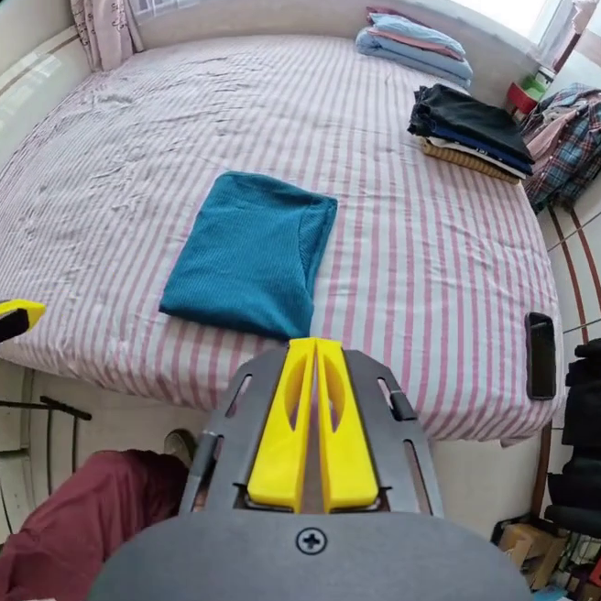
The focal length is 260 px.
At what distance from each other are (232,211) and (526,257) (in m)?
0.891

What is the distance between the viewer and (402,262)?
62.4 cm

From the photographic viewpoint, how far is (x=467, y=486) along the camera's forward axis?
0.968 meters

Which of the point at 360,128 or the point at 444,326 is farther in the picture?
the point at 360,128

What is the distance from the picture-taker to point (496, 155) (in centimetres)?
68.7

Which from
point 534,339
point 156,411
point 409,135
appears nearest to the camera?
point 534,339

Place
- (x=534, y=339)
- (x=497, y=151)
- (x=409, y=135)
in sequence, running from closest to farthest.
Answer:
(x=534, y=339) < (x=497, y=151) < (x=409, y=135)

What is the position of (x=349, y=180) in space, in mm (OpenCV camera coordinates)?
(144, -372, 745)

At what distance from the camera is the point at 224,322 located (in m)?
0.525

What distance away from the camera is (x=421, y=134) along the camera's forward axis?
2.471 ft

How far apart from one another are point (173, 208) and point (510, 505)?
2208 mm

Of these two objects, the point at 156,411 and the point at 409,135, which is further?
the point at 156,411

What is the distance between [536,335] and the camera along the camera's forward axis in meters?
0.536

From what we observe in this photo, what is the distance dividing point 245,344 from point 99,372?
1.414ft

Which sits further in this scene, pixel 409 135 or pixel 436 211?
pixel 409 135

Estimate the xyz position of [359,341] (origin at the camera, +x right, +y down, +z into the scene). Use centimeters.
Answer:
(12.9, 8.7, 54.7)

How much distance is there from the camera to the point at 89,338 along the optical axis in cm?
55.1

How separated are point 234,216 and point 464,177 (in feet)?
2.613

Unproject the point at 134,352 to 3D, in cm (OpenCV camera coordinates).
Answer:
(-39.7, 10.8, 53.3)

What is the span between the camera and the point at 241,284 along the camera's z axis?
0.557 metres

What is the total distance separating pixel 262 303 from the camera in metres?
0.535

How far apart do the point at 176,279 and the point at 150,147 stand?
0.742m

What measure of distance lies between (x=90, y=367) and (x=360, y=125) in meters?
1.210
